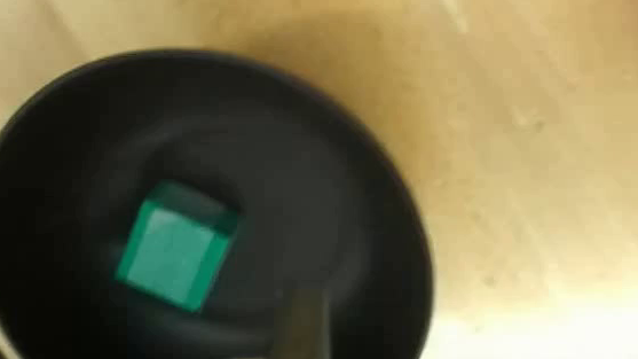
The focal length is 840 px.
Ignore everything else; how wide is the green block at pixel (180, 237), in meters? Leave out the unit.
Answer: 0.039
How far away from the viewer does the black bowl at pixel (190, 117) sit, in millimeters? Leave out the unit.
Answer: 344
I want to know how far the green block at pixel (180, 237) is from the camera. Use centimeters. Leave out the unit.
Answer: 34.6
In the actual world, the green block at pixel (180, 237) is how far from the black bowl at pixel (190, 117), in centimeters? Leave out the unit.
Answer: 4.9
